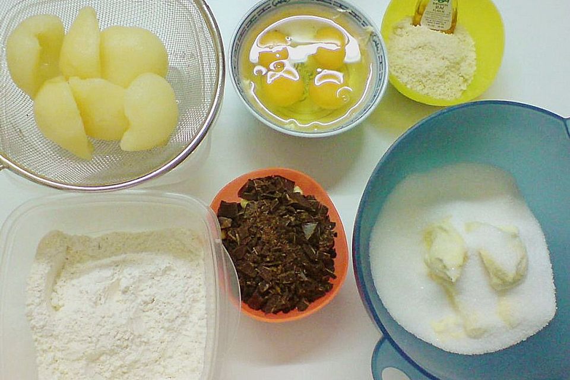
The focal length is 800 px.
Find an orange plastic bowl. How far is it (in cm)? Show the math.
Pixel: (333, 216)
Edge pixels: (271, 168), (320, 309)
Size in the image = sqrt((320 - 271)^2 + (309 - 168)^2) = 149 px
True size ≈ 13.5 cm
Distance = focal length * true size / size in the image = 800 * 13.5 / 149 = 72.5 cm
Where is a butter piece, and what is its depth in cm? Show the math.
Pixel: (501, 254)
Edge pixels: (485, 223), (516, 284)
Size in the image = sqrt((516 - 485)^2 + (284 - 223)^2) = 68 px
True size ≈ 5.9 cm
Distance = focal length * true size / size in the image = 800 * 5.9 / 68 = 69.4 cm
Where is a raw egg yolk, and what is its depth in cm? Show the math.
Pixel: (329, 90)
Edge pixels: (311, 82), (350, 100)
Size in the image = sqrt((350 - 311)^2 + (100 - 82)^2) = 43 px
True size ≈ 4.0 cm
Distance = focal length * true size / size in the image = 800 * 4.0 / 43 = 74.4 cm
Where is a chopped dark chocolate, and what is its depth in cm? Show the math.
Pixel: (279, 244)
Edge pixels: (256, 178), (301, 310)
Size in the image = sqrt((301 - 256)^2 + (310 - 178)^2) = 139 px
True size ≈ 12.2 cm
Distance = focal length * true size / size in the image = 800 * 12.2 / 139 = 70.2 cm
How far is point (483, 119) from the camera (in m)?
0.685
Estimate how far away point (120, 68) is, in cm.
65.1
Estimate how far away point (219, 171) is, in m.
0.748
